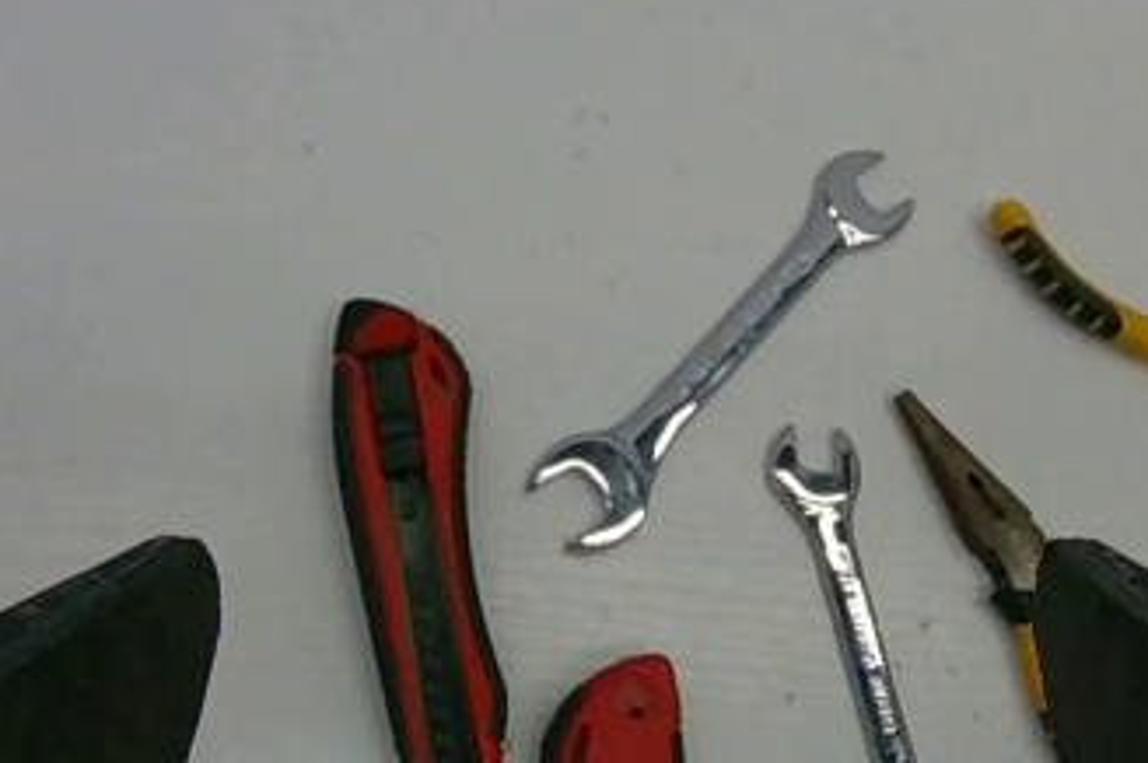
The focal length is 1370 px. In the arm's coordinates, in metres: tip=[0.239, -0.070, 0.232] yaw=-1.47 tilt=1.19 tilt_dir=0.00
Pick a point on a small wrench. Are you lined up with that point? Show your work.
Small wrench: at (817, 495)
Where the gripper would land if it went straight down: (457, 723)
Gap right in the image ≈ 0.110 m
Gap up in the image ≈ 0.071 m
Image right, in the arm's axes = (cos(yaw), sin(yaw)) = (cos(-1.47), sin(-1.47)) = (0.101, -0.995)
Image up, in the arm's axes = (-sin(yaw), cos(yaw)) = (0.995, 0.101)
Move = gap right × image right + gap up × image up = 0.110 × (0.101, -0.995) + 0.071 × (0.995, 0.101) = (0.082, -0.102) m
Goal = tip + move = (0.239, -0.070) + (0.082, -0.102) = (0.321, -0.172) m
Length of the move = √(0.082² + (-0.102)²) = 0.131 m
Lined up (within 0.02 m)? 0.131 ≥ 0.02, so no
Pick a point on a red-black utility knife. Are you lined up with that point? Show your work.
Red-black utility knife: at (397, 372)
Where the gripper would land if it went straight down: (457, 723)
Gap right in the image ≈ -0.020 m
Gap up in the image ≈ 0.097 m
Image right, in the arm's axes = (cos(yaw), sin(yaw)) = (cos(-1.47), sin(-1.47)) = (0.101, -0.995)
Image up, in the arm's axes = (-sin(yaw), cos(yaw)) = (0.995, 0.101)
Move = gap right × image right + gap up × image up = -0.020 × (0.101, -0.995) + 0.097 × (0.995, 0.101) = (0.094, 0.030) m
Goal = tip + move = (0.239, -0.070) + (0.094, 0.030) = (0.333, -0.040) m
Length of the move = √(0.094² + 0.030²) = 0.099 m
Lined up (within 0.02 m)? 0.099 ≥ 0.02, so no
